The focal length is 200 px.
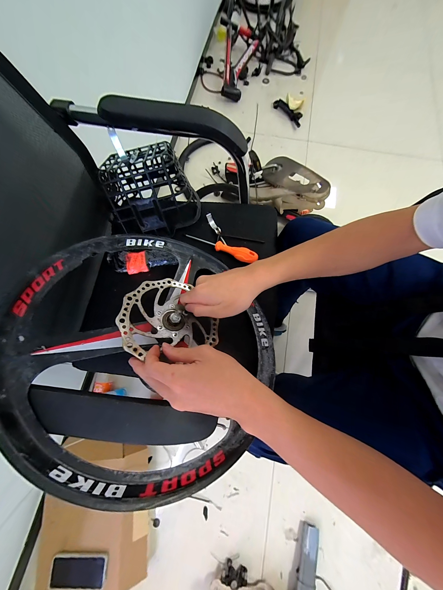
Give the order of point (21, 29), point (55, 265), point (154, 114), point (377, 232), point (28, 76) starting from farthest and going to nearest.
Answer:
point (28, 76) > point (21, 29) > point (154, 114) > point (55, 265) > point (377, 232)

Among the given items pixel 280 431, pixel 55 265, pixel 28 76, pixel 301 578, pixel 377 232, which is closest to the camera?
pixel 280 431

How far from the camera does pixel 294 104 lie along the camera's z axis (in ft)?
4.14

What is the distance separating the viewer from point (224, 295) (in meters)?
0.28

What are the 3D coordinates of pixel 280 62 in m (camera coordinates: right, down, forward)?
(0.392, -1.562, 1.341)

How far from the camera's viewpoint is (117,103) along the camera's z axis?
358 mm

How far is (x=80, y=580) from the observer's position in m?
0.59

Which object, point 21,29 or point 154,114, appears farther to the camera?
point 21,29

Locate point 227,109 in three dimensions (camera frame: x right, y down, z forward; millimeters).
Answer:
(38, -1183, 1273)

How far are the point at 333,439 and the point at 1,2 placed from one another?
7.022ft

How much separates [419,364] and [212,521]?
85.3cm

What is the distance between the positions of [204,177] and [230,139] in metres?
0.84

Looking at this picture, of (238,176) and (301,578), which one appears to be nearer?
(238,176)

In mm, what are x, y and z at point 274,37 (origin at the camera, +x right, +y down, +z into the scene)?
(352, -1696, 1318)

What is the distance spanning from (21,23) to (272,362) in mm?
2079

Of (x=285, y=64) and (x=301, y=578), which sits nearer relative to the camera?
(x=301, y=578)

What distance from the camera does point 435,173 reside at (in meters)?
1.21

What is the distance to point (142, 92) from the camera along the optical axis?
1.44m

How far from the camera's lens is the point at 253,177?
1077 mm

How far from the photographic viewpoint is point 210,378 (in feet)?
0.69

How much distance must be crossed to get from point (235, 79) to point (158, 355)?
171.1cm

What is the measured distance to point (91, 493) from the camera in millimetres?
200

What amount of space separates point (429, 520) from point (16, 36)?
231.0 centimetres
